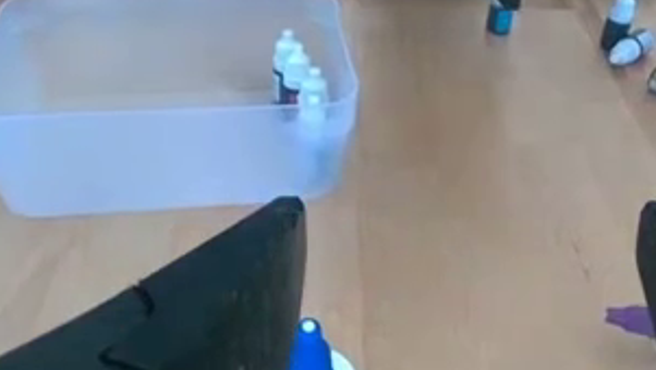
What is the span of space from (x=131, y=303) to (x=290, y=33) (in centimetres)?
33.9

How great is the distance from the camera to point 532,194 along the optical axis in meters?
0.393

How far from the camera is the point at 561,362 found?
12.20 inches

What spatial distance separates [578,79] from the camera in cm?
48.5

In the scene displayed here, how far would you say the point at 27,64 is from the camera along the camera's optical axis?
1.399ft

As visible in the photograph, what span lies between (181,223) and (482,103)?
210 millimetres

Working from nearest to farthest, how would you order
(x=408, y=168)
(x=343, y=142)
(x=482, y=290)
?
(x=482, y=290) → (x=343, y=142) → (x=408, y=168)

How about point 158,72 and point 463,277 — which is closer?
point 463,277

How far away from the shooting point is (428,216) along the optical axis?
1.241ft

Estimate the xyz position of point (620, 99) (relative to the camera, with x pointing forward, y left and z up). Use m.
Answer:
(0.466, -0.204, 0.060)

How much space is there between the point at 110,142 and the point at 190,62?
0.122 metres

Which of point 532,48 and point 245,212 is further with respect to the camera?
point 532,48

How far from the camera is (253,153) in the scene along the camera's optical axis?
0.349 meters

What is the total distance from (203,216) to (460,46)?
0.245m

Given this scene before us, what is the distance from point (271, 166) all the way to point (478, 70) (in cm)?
20.1

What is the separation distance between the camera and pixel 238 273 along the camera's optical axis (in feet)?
0.270

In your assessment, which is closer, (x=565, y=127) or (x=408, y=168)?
(x=408, y=168)

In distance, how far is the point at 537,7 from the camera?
1.862ft

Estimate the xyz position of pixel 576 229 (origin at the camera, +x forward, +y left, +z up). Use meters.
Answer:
(0.372, -0.135, -0.024)

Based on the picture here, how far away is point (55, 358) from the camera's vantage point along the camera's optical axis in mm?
66

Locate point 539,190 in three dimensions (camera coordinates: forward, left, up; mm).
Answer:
(394, -122, -3)

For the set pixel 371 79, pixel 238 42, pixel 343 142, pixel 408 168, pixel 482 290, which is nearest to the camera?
pixel 482 290

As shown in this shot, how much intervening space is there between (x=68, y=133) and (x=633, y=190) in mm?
303
